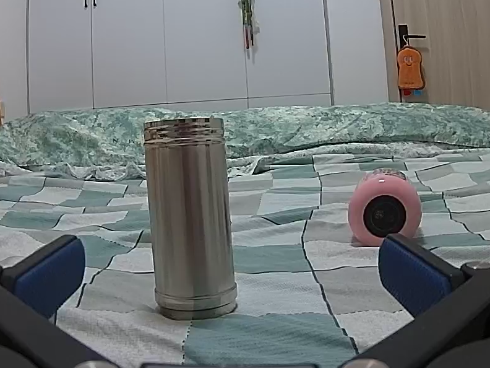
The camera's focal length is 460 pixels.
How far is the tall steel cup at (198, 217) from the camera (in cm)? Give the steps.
Physical span ≈ 6.0 cm
Endpoints: (151, 221), (229, 215)
Span in the image = √((229 − 151)² + (221 − 215)²) = 78 px
Distance = focal length × physical span / span in the image = 460 × 6.0 / 78 = 35.4 cm
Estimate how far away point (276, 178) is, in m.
1.039
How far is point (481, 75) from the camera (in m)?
2.288
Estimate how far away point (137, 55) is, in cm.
251.0
